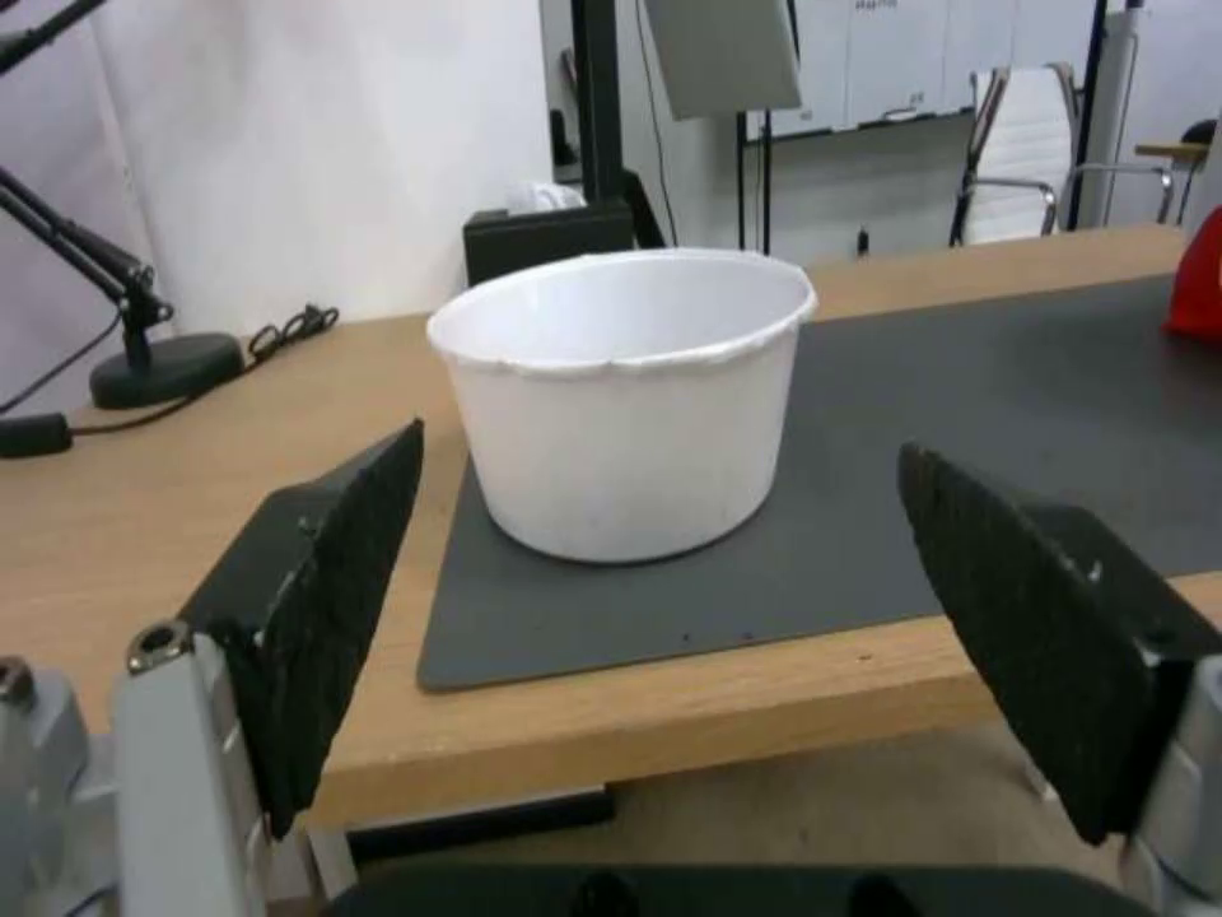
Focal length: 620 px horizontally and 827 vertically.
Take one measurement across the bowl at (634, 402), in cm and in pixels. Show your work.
Actual size ≈ 17.9 cm
Opposite edges: (468, 446), (794, 361)
Size in pixels = sqrt((794 - 468)^2 + (446 - 361)^2) = 337 px
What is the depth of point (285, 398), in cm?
61.0
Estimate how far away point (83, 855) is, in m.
0.068
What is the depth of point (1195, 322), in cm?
50.7
